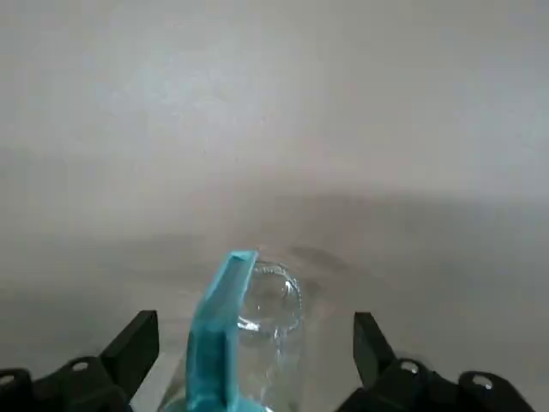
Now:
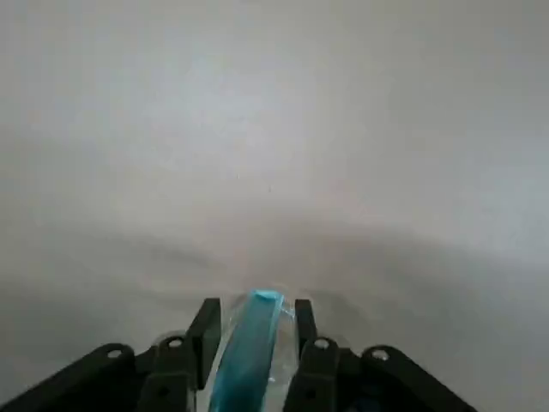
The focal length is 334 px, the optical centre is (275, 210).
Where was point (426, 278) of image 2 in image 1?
[395, 224]
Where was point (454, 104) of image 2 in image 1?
[397, 55]
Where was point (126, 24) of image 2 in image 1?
[72, 24]
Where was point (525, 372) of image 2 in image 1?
[494, 295]
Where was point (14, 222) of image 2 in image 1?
[4, 232]
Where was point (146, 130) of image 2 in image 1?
[111, 125]
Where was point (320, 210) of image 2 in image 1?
[287, 176]
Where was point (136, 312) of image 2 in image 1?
[134, 297]
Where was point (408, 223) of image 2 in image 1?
[371, 175]
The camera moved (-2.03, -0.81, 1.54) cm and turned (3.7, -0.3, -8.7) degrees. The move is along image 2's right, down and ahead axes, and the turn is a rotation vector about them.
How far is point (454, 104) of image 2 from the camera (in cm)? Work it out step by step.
Match in image 1: (397, 55)
Lens distortion: small
Corrected for the turn = (397, 55) rotated by (-3.7, 0.3, 8.7) degrees = (416, 100)
Parallax in x = 416 - 454 = -38 px
Pixels from centre = 416 - 275 = 141 px
Depth = (focal length · move right - pixels from centre · move ahead) / parallax = (334 · (-2.03) - 141 · 1.54) / (-38) = (-678.02 - 217.14) / (-38) = -895.16 / (-38) = 23.6 cm
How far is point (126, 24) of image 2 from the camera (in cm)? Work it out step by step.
Match in image 1: (72, 24)
Lens distortion: small
Corrected for the turn = (72, 24) rotated by (-3.7, 0.3, 8.7) degrees = (109, 25)
Parallax in x = 109 - 126 = -17 px
Pixels from centre = 109 - 275 = -166 px
Depth = (focal length · move right - pixels from centre · move ahead) / parallax = (334 · (-2.03) - (-166) · 1.54) / (-17) = (-678.02 - (-255.64)) / (-17) = -422.38 / (-17) = 24.8 cm
